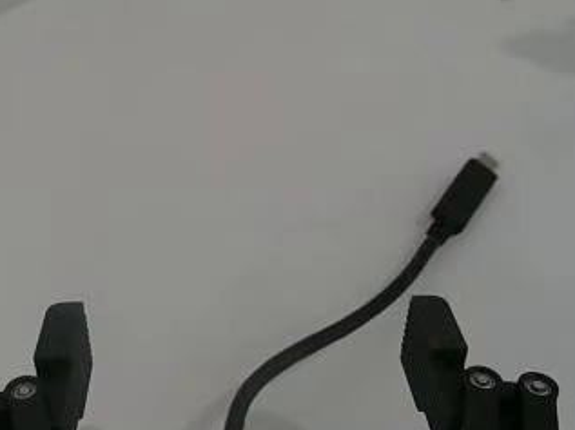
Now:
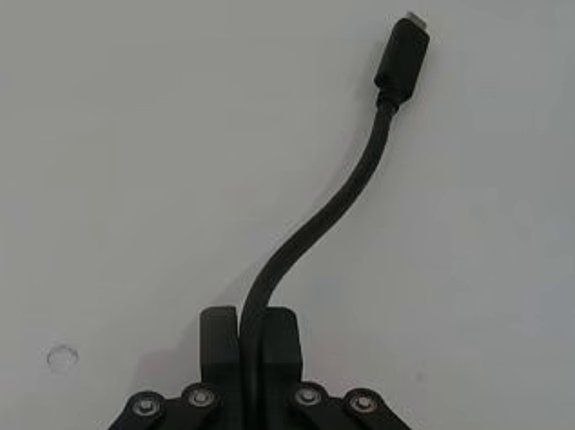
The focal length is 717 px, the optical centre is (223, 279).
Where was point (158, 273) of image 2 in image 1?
[166, 364]
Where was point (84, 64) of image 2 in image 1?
[98, 176]
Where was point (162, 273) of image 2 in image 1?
[169, 364]
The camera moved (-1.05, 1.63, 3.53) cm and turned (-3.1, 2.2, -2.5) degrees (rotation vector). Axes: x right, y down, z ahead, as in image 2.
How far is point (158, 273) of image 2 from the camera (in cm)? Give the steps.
Match in image 1: (166, 364)
Lens distortion: small
With the camera's turn undone = (166, 364) rotated by (3.1, -2.2, 2.5) degrees = (136, 322)
Disparity in y = 322 - 273 = 49 px
Pixels from centre = 322 - 279 = 43 px
Depth = (focal length * move down - pixels from centre * move ahead) / disparity = (717 * 1.63 - 43 * 3.53) / 49 = (1168.71 - 151.79) / 49 = 1016.92 / 49 = 20.8 cm
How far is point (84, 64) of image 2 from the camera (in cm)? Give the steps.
Match in image 1: (98, 176)
Lens distortion: small
With the camera's turn undone = (98, 176) rotated by (3.1, -2.2, 2.5) degrees = (74, 129)
Disparity in y = 129 - 64 = 65 px
Pixels from centre = 129 - 279 = -150 px
Depth = (focal length * move down - pixels from centre * move ahead) / disparity = (717 * 1.63 - (-150) * 3.53) / 65 = (1168.71 - (-529.5)) / 65 = 1698.21 / 65 = 26.1 cm
